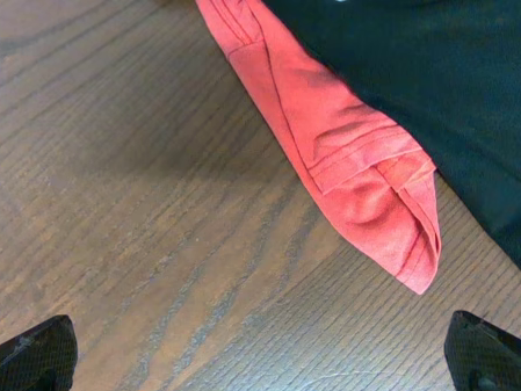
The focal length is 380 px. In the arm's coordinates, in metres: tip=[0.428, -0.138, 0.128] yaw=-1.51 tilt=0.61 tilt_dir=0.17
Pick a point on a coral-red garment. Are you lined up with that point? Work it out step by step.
Coral-red garment: at (362, 166)
Where the gripper would land if lowered straight down: (274, 303)
Offset right in the picture ≈ 0.050 m
Offset up in the picture ≈ 0.078 m
Picture right, in the arm's axes = (cos(yaw), sin(yaw)) = (cos(-1.51), sin(-1.51)) = (0.061, -0.998)
Picture up, in the arm's axes = (-sin(yaw), cos(yaw)) = (0.998, 0.061)
Move = offset right · picture right + offset up · picture up = 0.050 · (0.061, -0.998) + 0.078 · (0.998, 0.061) = (0.081, -0.045) m
Goal = tip + move = (0.428, -0.138) + (0.081, -0.045) = (0.509, -0.183) m
Distance to move = √(0.081² + (-0.045)²) = 0.093 m
Lined up (within 0.02 m)? 0.093 ≥ 0.02, so no
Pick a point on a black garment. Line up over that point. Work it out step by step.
Black garment: at (497, 74)
Where the gripper would land if lowered straight down: (274, 303)
Offset right in the picture ≈ 0.136 m
Offset up in the picture ≈ 0.138 m
Picture right, in the arm's axes = (cos(yaw), sin(yaw)) = (cos(-1.51), sin(-1.51)) = (0.061, -0.998)
Picture up, in the arm's axes = (-sin(yaw), cos(yaw)) = (0.998, 0.061)
Move = offset right · picture right + offset up · picture up = 0.136 · (0.061, -0.998) + 0.138 · (0.998, 0.061) = (0.146, -0.127) m
Goal = tip + move = (0.428, -0.138) + (0.146, -0.127) = (0.574, -0.265) m
Distance to move = √(0.146² + (-0.127)²) = 0.194 m
Lined up already (within 0.02 m)? 0.194 ≥ 0.02, so no
